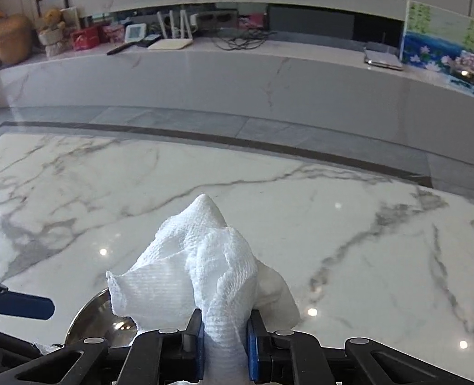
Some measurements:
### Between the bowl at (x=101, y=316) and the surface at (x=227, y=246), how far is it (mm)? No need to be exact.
153 mm.

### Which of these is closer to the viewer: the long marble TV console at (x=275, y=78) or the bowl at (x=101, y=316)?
The bowl.

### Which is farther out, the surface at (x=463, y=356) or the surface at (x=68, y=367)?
The surface at (x=463, y=356).

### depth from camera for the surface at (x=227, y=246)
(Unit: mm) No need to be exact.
130 mm.

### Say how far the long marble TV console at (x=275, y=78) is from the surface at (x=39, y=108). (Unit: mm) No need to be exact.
1526 mm.

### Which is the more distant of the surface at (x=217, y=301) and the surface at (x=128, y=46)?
The surface at (x=128, y=46).

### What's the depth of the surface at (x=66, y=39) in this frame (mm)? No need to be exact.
1789 mm.

